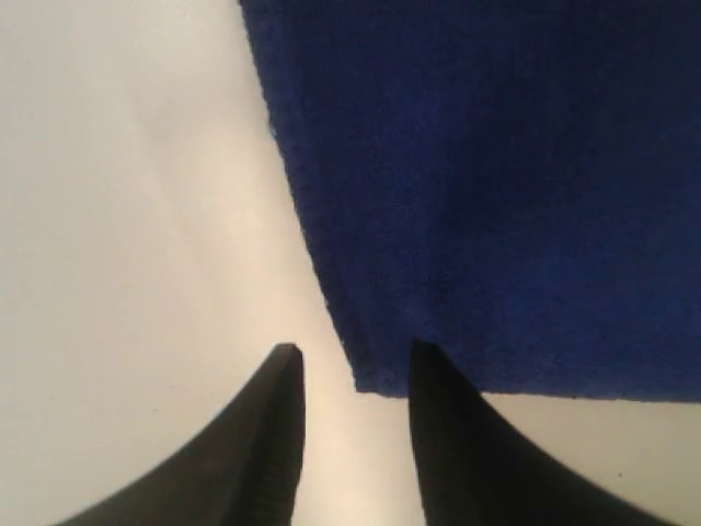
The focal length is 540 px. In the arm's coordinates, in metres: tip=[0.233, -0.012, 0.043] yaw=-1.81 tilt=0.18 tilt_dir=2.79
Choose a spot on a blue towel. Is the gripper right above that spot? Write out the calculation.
Blue towel: at (493, 156)
Where the gripper would land: (356, 317)
Offset right in the image ≈ 0.030 m
Offset up in the image ≈ 0.043 m
Image right, in the arm's axes = (cos(yaw), sin(yaw)) = (cos(-1.81), sin(-1.81)) = (-0.237, -0.972)
Image up, in the arm's axes = (-sin(yaw), cos(yaw)) = (0.972, -0.237)
Move = offset right × image right + offset up × image up = 0.030 × (-0.237, -0.972) + 0.043 × (0.972, -0.237) = (0.035, -0.039) m
New position = tip + move = (0.233, -0.012) + (0.035, -0.039) = (0.268, -0.051) m
Length of the move = √(0.035² + (-0.039)²) = 0.052 m
Lined up (within 0.02 m)? 0.052 ≥ 0.02, so no
